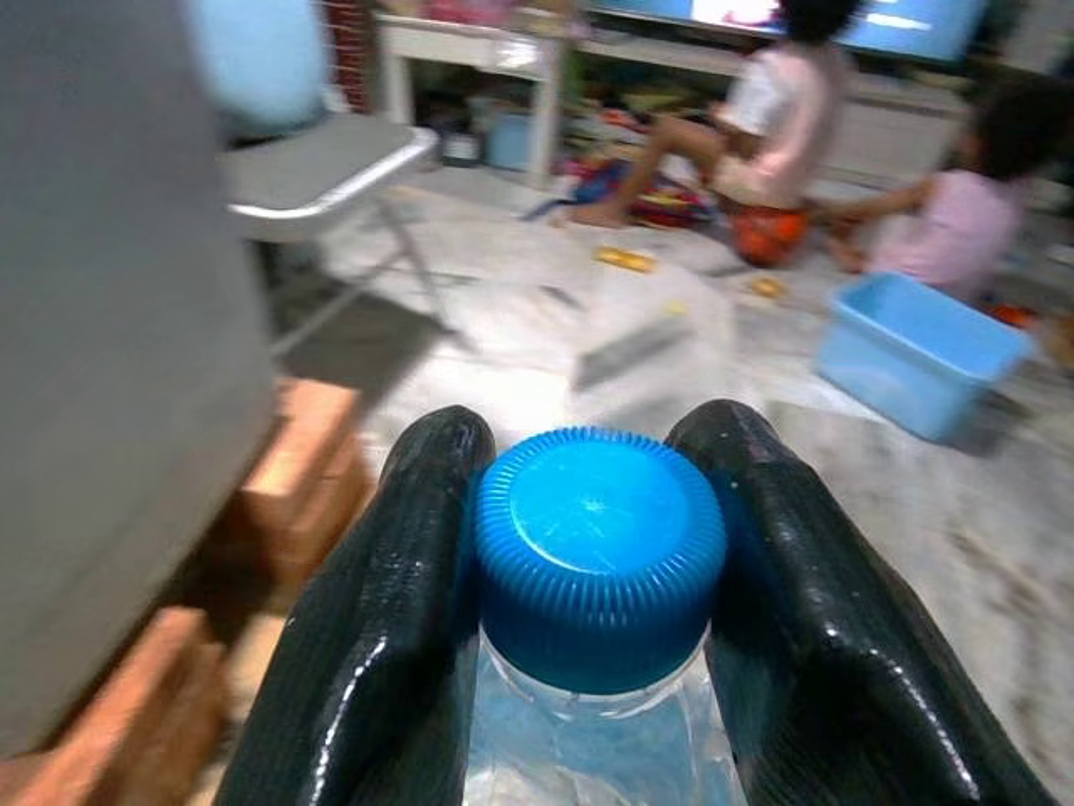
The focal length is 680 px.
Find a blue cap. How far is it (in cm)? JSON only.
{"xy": [601, 544], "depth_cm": 7.0}
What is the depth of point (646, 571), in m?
0.067
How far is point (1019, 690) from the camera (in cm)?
89.8
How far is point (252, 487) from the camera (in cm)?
80.3
